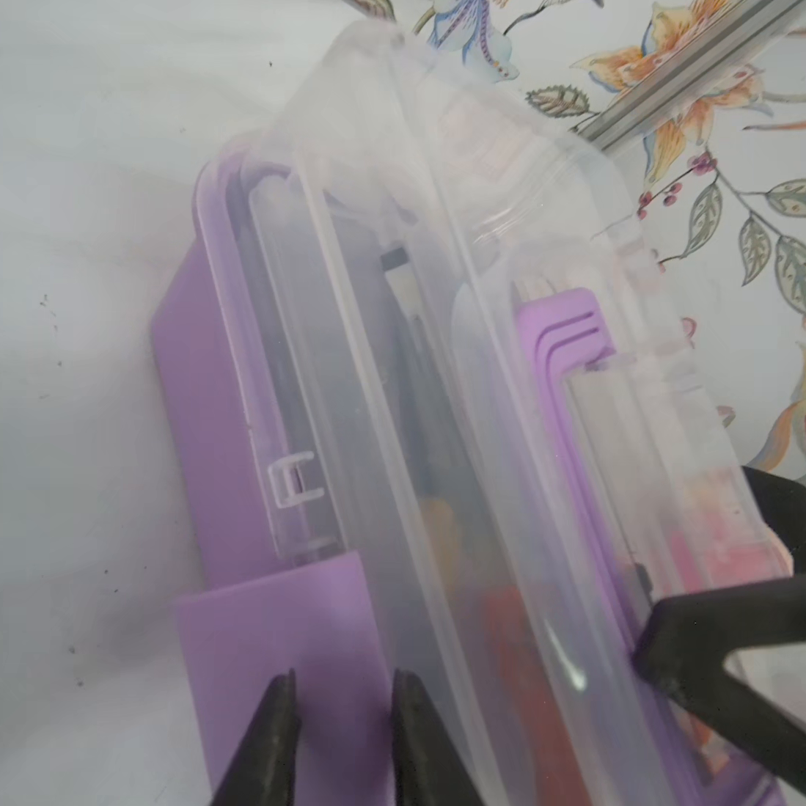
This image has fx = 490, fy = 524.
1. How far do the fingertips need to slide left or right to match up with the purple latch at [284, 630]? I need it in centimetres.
left by 1.1 cm
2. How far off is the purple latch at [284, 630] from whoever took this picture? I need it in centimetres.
9.0 cm
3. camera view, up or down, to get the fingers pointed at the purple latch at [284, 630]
up
